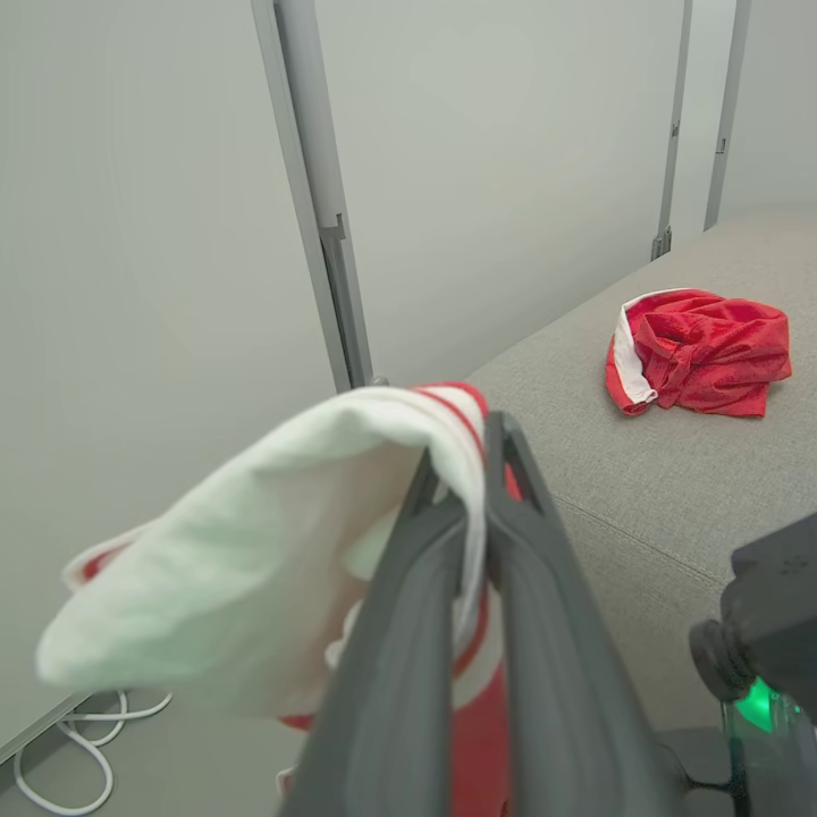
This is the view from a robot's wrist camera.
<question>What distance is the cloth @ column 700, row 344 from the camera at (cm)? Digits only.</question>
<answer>52.1</answer>
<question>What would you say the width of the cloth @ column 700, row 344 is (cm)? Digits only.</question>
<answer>16.9</answer>
